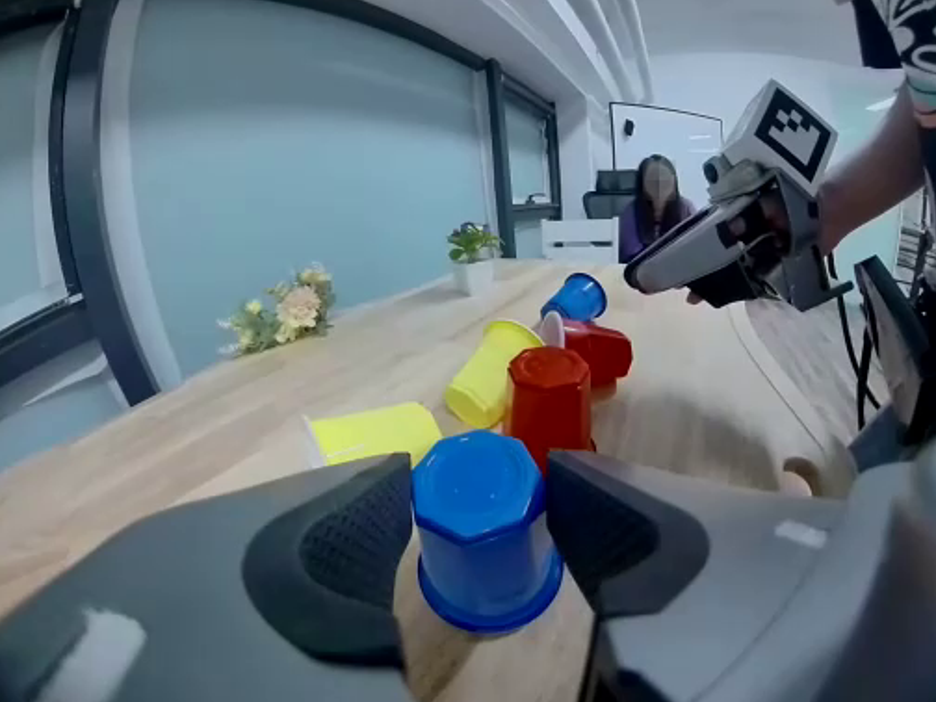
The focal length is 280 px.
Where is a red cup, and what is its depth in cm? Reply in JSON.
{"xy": [546, 418], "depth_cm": 14.7}
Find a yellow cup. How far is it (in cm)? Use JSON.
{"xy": [405, 428], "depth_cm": 16.1}
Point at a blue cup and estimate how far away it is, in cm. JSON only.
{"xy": [489, 567], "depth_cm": 8.7}
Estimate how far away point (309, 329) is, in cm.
44.8
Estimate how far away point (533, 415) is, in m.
0.15
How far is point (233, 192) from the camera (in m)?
0.58
